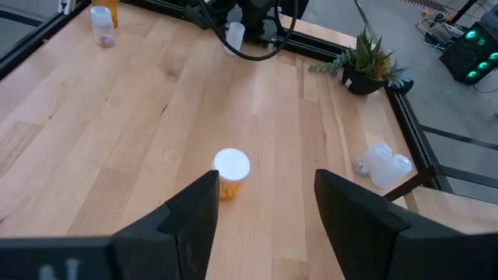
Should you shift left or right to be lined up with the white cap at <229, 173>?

left

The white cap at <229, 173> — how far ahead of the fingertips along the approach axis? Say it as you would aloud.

seventeen centimetres

